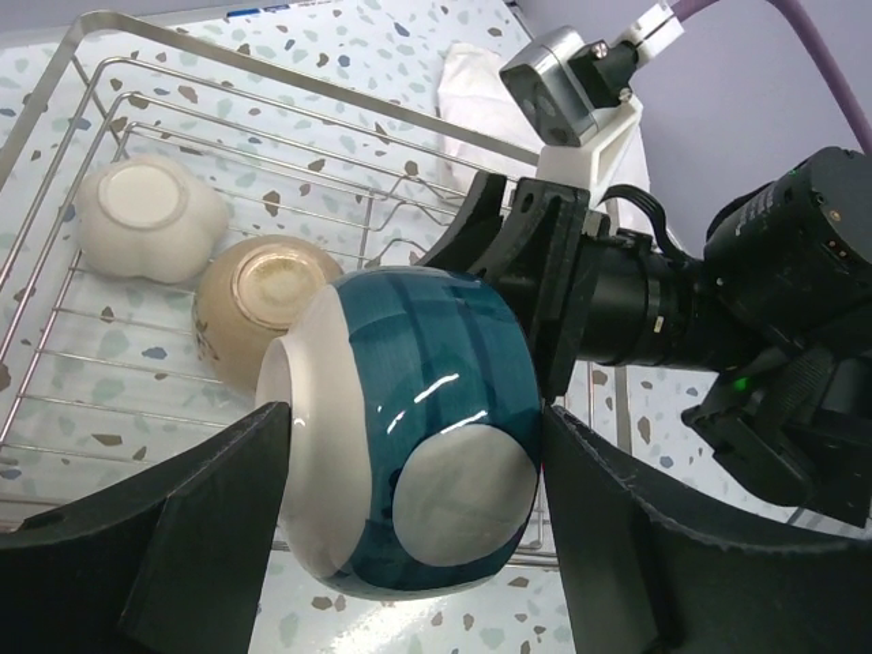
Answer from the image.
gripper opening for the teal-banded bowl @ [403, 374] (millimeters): 65
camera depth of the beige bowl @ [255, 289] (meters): 0.33
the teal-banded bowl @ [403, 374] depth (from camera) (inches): 5
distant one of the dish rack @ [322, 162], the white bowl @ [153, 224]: dish rack
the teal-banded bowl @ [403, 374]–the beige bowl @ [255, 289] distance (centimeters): 23
